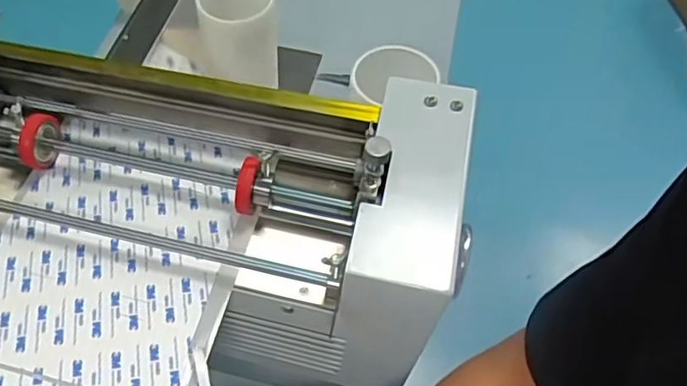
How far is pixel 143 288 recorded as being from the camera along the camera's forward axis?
1.462 ft

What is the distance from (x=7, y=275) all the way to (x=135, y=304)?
0.358 ft

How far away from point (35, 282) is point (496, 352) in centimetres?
34.8

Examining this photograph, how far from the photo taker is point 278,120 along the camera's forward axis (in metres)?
0.505

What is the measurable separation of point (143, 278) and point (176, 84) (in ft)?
0.557

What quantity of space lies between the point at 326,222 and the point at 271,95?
4.64 inches

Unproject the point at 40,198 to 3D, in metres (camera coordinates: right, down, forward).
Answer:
(-0.263, 0.004, 0.488)

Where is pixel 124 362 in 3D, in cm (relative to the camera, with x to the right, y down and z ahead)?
(-15.7, 12.1, 40.5)

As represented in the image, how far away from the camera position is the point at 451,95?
49.3cm

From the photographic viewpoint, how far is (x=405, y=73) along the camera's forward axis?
2.116 ft

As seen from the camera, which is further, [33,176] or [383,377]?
[383,377]

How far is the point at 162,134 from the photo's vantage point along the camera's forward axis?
522mm

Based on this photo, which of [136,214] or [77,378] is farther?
[136,214]

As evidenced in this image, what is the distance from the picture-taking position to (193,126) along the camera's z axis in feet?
1.684

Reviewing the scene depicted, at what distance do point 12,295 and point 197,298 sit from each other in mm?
143

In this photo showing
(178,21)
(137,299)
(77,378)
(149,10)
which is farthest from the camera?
(178,21)

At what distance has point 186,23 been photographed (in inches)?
34.14

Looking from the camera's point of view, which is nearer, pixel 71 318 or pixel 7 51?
pixel 71 318

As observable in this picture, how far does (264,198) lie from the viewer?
1.602 ft

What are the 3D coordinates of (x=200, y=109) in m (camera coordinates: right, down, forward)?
(-0.126, -0.073, 0.511)

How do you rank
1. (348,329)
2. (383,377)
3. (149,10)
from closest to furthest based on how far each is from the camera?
(348,329) → (383,377) → (149,10)

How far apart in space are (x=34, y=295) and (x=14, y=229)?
0.229ft

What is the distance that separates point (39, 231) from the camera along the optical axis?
0.466 meters
